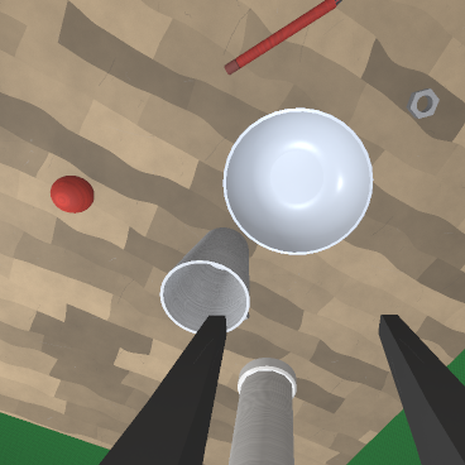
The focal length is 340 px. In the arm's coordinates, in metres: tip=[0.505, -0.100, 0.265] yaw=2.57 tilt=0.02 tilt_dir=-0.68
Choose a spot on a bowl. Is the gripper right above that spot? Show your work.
Bowl: pixel (297, 181)
Spot straight below the gripper: (294, 182)
Error right in the picture ≈ 0.003 m
Error up in the picture ≈ 0.001 m
Picture right, in the arm's axes = (cos(yaw), sin(yaw)) = (cos(2.57), sin(2.57)) = (-0.841, 0.541)
Picture up, in the arm's axes = (-sin(yaw), cos(yaw)) = (-0.541, -0.841)
Move = error right · picture right + error up · picture up = 0.003 · (-0.841, 0.541) + 0.001 · (-0.541, -0.841) = (-0.003, 0.001) m
Goal = tip + move = (0.505, -0.100) + (-0.003, 0.001) = (0.502, -0.099) m
Length of the move = √((-0.003)² + 0.001²) = 0.003 m
Lined up (within 0.02 m)? 0.003 < 0.02, so yes
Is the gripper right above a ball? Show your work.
Ball: pixel (72, 193)
Spot straight below the gripper: (294, 182)
Error right in the picture ≈ -0.242 m
Error up in the picture ≈ -0.005 m
Picture right, in the arm's axes = (cos(yaw), sin(yaw)) = (cos(2.57), sin(2.57)) = (-0.841, 0.541)
Picture up, in the arm's axes = (-sin(yaw), cos(yaw)) = (-0.541, -0.841)
Move = error right · picture right + error up · picture up = -0.242 · (-0.841, 0.541) + (-0.005) · (-0.541, -0.841) = (0.206, -0.127) m
Goal = tip + move = (0.505, -0.100) + (0.206, -0.127) = (0.711, -0.227) m
Length of the move = √(0.206² + (-0.127)²) = 0.242 m
Lined up (within 0.02 m)? 0.242 ≥ 0.02, so no
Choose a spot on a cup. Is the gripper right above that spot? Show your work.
Cup: pixel (210, 282)
Spot straight below the gripper: (294, 182)
Error right in the picture ≈ -0.102 m
Error up in the picture ≈ -0.118 m
Picture right, in the arm's axes = (cos(yaw), sin(yaw)) = (cos(2.57), sin(2.57)) = (-0.841, 0.541)
Picture up, in the arm's axes = (-sin(yaw), cos(yaw)) = (-0.541, -0.841)
Move = error right · picture right + error up · picture up = -0.102 · (-0.841, 0.541) + (-0.118) · (-0.541, -0.841) = (0.150, 0.044) m
Goal = tip + move = (0.505, -0.100) + (0.150, 0.044) = (0.655, -0.056) m
Length of the move = √(0.150² + 0.044²) = 0.156 m
Lined up (within 0.02 m)? 0.156 ≥ 0.02, so no
